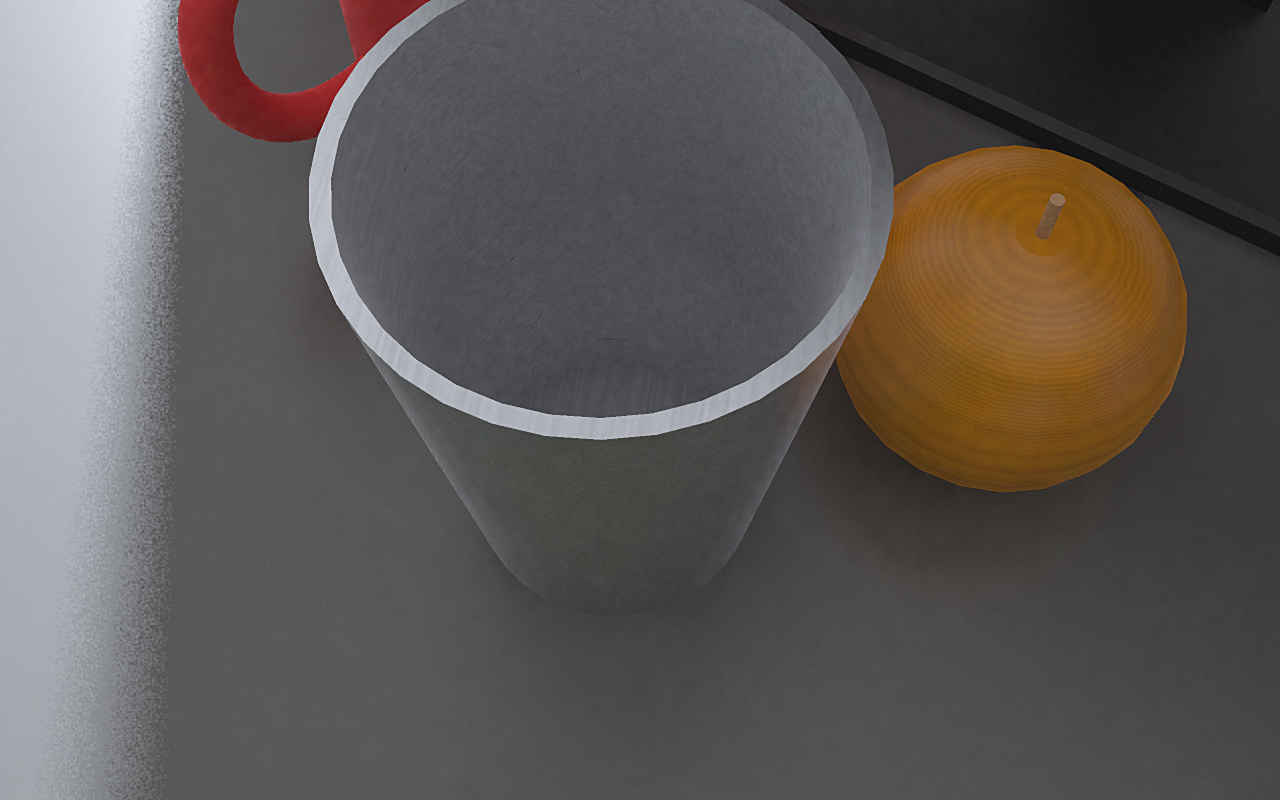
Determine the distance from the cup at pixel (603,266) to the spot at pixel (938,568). 3.5 inches
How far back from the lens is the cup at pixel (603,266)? 10.9 inches
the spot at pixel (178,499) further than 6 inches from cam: yes
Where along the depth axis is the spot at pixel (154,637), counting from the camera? 11.1 inches
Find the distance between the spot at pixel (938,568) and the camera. 11.4 inches
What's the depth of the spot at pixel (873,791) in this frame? 10.6 inches
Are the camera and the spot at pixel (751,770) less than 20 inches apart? yes
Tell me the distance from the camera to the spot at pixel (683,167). 9.9 inches
